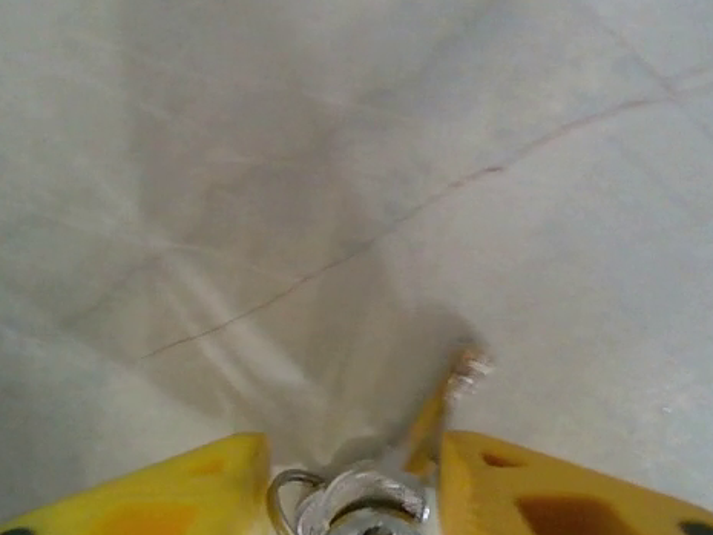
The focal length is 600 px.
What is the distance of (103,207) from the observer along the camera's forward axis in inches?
3.45

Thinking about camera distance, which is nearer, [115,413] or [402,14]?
[402,14]

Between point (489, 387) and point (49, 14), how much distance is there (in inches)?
3.20

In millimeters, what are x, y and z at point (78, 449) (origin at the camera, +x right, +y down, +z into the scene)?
(-48, 31, 103)

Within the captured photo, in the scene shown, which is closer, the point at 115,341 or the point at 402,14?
the point at 402,14

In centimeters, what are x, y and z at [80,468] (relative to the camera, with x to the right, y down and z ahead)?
(-4.8, 3.5, 10.4)

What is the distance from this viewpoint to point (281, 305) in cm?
8.9

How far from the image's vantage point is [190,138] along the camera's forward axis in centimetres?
8.3

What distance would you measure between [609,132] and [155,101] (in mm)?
60

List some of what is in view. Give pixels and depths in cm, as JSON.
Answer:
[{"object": "key", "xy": [358, 531], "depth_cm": 9.3}, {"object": "table", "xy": [321, 98], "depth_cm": 7.9}]

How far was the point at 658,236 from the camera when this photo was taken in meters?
0.080

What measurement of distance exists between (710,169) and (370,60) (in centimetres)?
4.5

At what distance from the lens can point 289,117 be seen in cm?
8.0

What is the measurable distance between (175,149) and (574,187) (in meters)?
0.054

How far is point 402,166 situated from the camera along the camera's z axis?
0.264ft

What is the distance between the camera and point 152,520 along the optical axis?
0.074 m

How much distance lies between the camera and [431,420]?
9.3 centimetres
